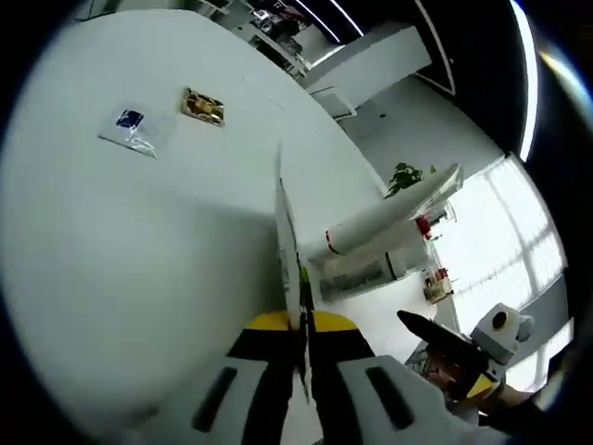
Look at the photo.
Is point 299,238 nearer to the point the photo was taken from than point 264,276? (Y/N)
N
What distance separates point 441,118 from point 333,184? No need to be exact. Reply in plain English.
I get 3.18 m.
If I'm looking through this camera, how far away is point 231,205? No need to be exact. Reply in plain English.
Somewhere near 0.17 m.
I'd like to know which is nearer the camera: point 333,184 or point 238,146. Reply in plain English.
Point 238,146, I think.
